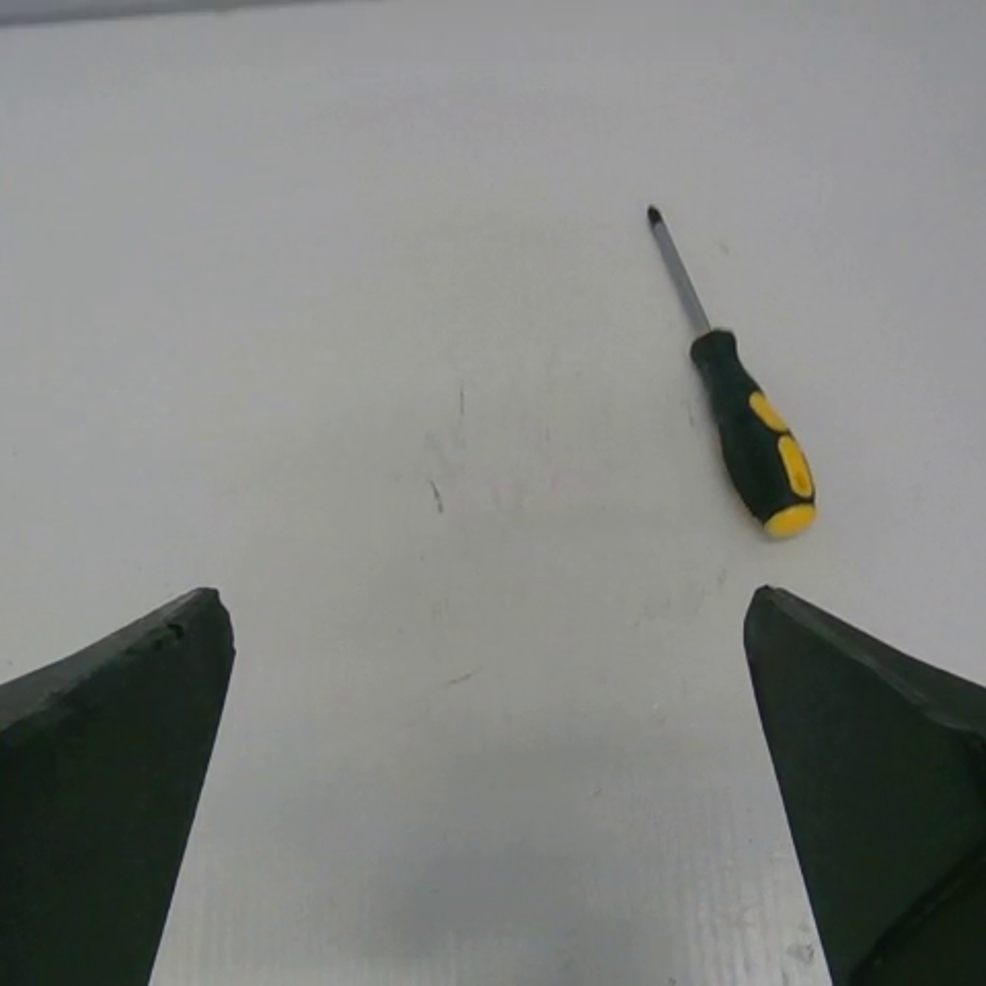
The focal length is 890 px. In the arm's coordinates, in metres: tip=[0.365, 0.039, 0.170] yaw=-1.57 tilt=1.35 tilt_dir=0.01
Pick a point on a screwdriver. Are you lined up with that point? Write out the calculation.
Screwdriver: at (761, 446)
Where the gripper would land if it went straight down: (527, 768)
Offset right in the picture ≈ 0.082 m
Offset up in the picture ≈ 0.102 m
Picture right, in the arm's axes = (cos(yaw), sin(yaw)) = (cos(-1.57), sin(-1.57)) = (0.001, -1.000)
Picture up, in the arm's axes = (-sin(yaw), cos(yaw)) = (1.000, 0.001)
Move = offset right × picture right + offset up × picture up = 0.082 × (0.001, -1.000) + 0.102 × (1.000, 0.001) = (0.102, -0.082) m
Target = tip + move = (0.365, 0.039) + (0.102, -0.082) = (0.467, -0.043) m
Distance to move = √(0.102² + (-0.082)²) = 0.131 m
Lined up (within 0.02 m)? 0.131 ≥ 0.02, so no
